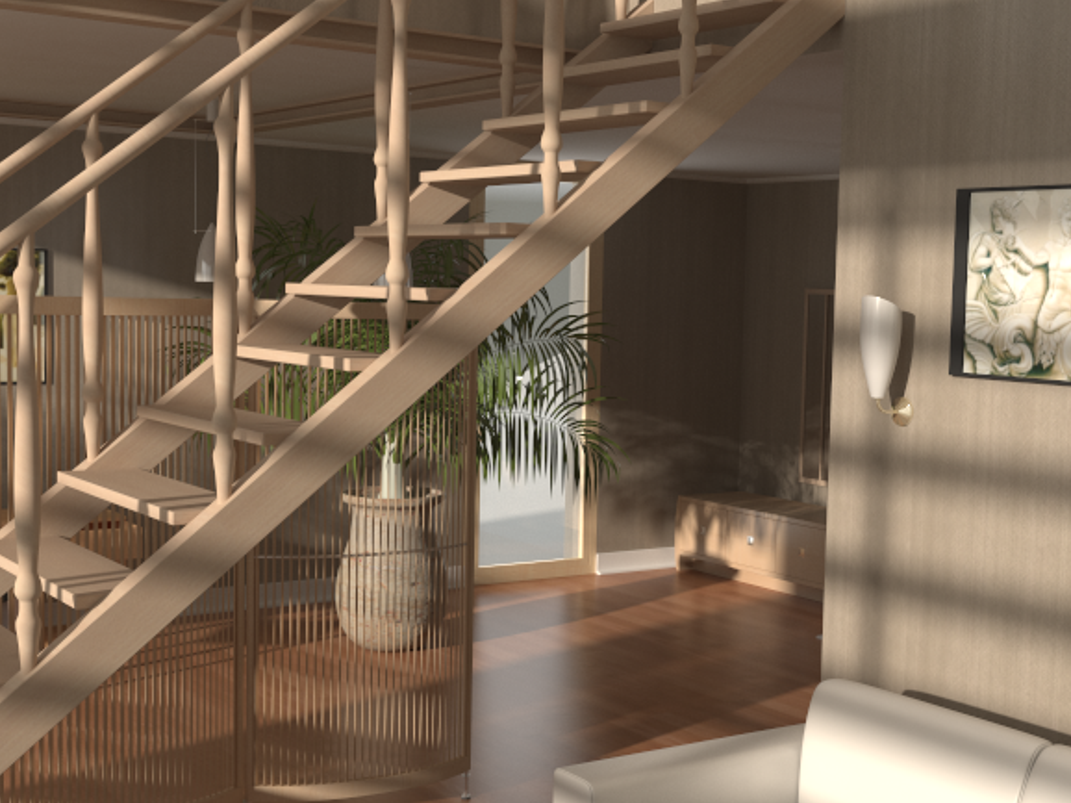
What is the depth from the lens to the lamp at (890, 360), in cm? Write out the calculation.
Edges: (887, 300), (884, 413)
Real size parallel to the image plane ≈ 30.5 cm
Size in pixels = √((887 − 884)² + (413 − 300)²) = 113 px
Focal length ≈ 1640 px
Depth = focal length × real size ÷ size in pixels = 1640 × 30.5 ÷ 113 = 442.7 cm
